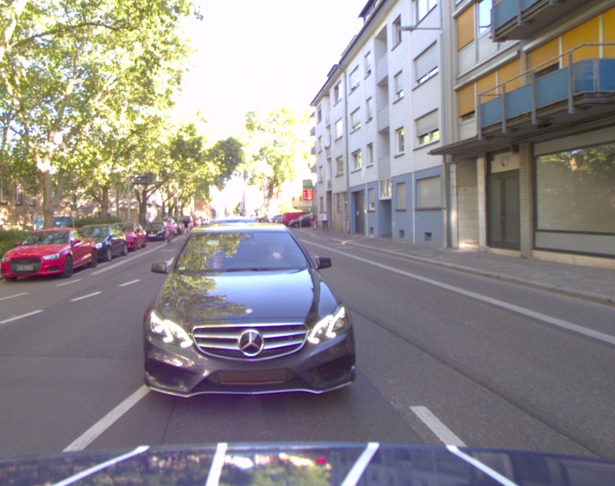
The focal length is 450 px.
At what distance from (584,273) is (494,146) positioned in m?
5.18

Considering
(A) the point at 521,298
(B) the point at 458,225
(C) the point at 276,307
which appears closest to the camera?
(C) the point at 276,307

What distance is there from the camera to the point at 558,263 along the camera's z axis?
13468 millimetres

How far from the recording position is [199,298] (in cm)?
408

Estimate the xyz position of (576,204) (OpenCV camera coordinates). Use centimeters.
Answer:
(739, -114, 1446)

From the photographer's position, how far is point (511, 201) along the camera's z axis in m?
15.3

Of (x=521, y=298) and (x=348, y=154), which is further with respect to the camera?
(x=348, y=154)

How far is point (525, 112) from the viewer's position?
11969mm

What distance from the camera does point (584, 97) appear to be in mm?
10245

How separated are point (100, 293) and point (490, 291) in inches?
341

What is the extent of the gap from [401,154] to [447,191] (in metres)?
5.93

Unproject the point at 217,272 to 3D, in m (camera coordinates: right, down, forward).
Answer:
(-1.19, 0.38, 5.56)

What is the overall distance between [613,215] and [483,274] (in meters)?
4.72

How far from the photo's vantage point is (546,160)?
1418 cm

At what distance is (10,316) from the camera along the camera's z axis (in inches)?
291

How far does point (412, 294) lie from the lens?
9994 mm

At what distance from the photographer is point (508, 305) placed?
363 inches

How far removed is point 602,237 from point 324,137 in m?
31.1

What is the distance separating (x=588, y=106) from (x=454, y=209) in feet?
27.7

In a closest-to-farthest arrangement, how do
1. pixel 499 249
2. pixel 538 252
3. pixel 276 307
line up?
pixel 276 307 → pixel 538 252 → pixel 499 249

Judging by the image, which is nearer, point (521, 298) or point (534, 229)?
point (521, 298)

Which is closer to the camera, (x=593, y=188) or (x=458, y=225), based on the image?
(x=593, y=188)

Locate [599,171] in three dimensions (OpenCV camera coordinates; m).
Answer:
(8.01, -2.10, 14.50)
